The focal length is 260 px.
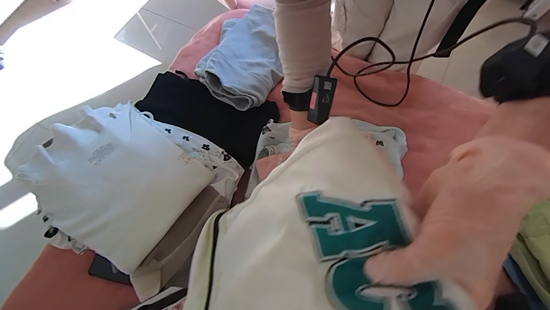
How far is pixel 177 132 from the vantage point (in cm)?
55.3

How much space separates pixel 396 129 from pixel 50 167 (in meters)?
0.668

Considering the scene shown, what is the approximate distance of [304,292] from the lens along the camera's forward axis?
186 mm

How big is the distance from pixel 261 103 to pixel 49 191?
16.44 inches

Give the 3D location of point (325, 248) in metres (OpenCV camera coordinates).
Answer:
(0.039, 0.072, 0.197)

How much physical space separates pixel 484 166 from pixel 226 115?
58.7 centimetres

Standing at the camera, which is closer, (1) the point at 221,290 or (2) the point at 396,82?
(1) the point at 221,290

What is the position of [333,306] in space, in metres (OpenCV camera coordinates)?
(0.040, 0.103, 0.177)

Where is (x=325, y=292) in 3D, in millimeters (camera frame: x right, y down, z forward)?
(36, 98, 183)

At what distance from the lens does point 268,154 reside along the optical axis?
1.860 ft

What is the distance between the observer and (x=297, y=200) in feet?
0.693

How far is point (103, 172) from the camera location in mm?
410

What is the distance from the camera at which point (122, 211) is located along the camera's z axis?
1.296ft

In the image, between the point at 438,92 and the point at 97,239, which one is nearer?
the point at 97,239

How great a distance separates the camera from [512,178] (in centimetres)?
15.9

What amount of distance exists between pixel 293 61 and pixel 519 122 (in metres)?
0.277

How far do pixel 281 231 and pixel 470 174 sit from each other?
0.456 feet

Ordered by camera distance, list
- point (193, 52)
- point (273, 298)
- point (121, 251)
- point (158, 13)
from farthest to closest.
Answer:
1. point (158, 13)
2. point (193, 52)
3. point (121, 251)
4. point (273, 298)

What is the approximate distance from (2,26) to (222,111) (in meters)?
1.411

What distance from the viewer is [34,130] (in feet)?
3.689

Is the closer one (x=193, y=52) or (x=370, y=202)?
(x=370, y=202)

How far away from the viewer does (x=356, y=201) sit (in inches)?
7.45

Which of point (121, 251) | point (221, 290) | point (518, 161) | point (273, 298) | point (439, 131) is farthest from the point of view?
point (439, 131)
